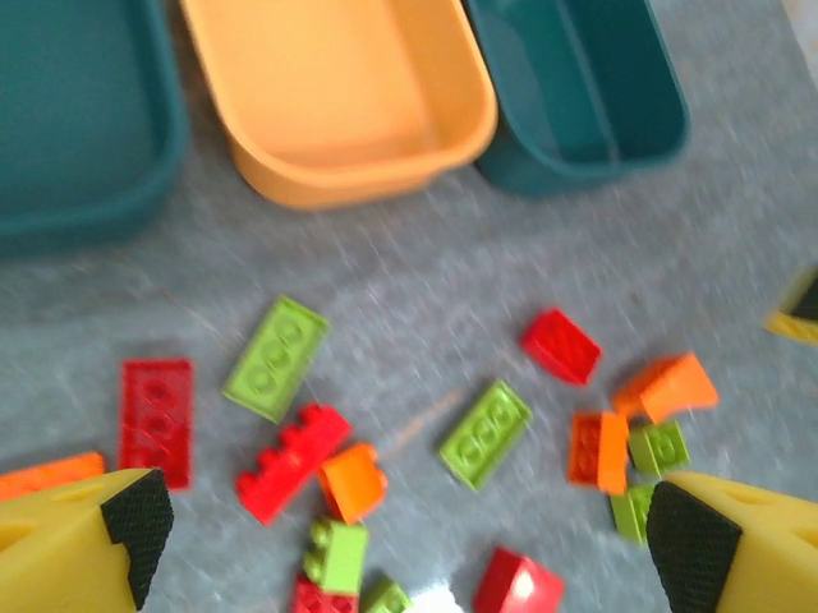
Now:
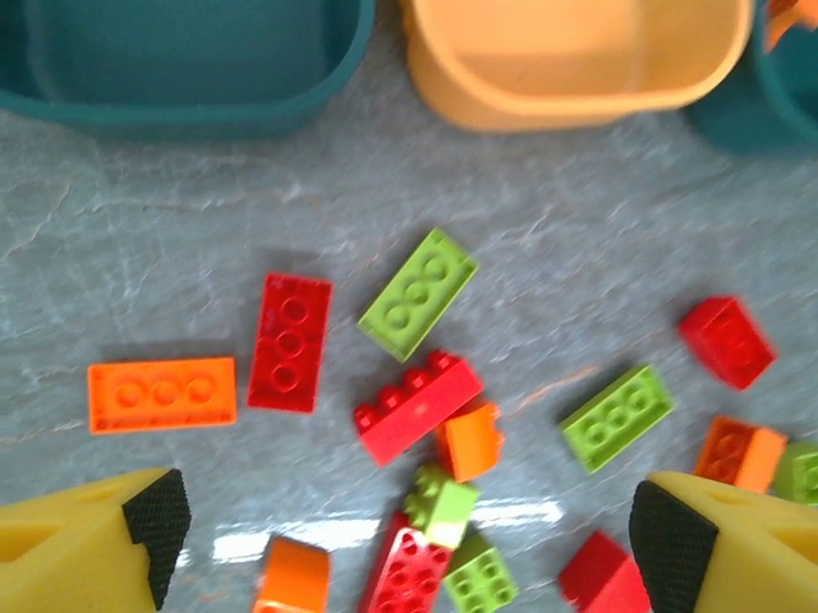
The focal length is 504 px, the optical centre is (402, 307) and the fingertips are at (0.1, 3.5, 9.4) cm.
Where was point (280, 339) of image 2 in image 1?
[147, 423]
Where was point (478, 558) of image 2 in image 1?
[384, 598]
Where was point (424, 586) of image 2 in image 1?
out of view
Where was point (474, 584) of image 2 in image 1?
out of view
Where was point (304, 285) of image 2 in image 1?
[165, 367]
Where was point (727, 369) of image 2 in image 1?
[569, 371]
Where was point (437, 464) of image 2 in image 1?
[328, 515]
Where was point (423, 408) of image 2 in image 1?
[299, 458]
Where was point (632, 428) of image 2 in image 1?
[503, 440]
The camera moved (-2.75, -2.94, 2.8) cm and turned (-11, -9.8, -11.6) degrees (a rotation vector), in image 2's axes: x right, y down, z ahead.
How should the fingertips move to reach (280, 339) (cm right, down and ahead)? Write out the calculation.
Match in image 1: (147, 423)
Lens distortion: small
Without the rotation = (147, 423) rotated by (11, 9.8, 11.6) degrees = (243, 280)
Shift in y = 280 - 339 = -59 px
Pixels from centre = 280 - 307 = -27 px
Depth = (focal length * move down - pixels from centre * move ahead) / shift = (504 * (-2.94) - (-27) * 2.8) / (-59) = (-1481.76 - (-75.6)) / (-59) = -1406.16 / (-59) = 23.8 cm
Right of the camera = (x - centre x) * depth / focal length = (280 - 402) * 23.8 / 504 = -5.8 cm
Down from the camera = (y - centre y) * depth / focal length = (339 - 307) * 23.8 / 504 = 1.5 cm
From the fingertips = (right, down, depth) - fingertips = (-5.8, 1.5, 23.8) - (0.1, 3.5, 9.4) = (-5.9, -2.0, 14.4) cm
Between the fingers? no
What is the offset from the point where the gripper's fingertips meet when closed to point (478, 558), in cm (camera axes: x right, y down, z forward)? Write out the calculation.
Match in image 1: (384, 598)
Lens distortion: small
Without the rotation = (384, 598) rotated by (11, 9.8, 11.6) degrees = (424, 481)
Shift in y = 481 - 558 = -77 px
Pixels from centre = 481 - 307 = 174 px
Depth = (focal length * move down - pixels from centre * move ahead) / shift = (504 * (-2.94) - 174 * 2.8) / (-77) = (-1481.76 - 487.2) / (-77) = -1968.96 / (-77) = 25.6 cm
Right of the camera ~ 3.9 cm
Down from the camera ~ 12.9 cm
From the fingertips = (right, down, depth) - fingertips = (3.9, 12.9, 25.6) - (0.1, 3.5, 9.4) = (3.8, 9.4, 16.2) cm
Between the fingers? no
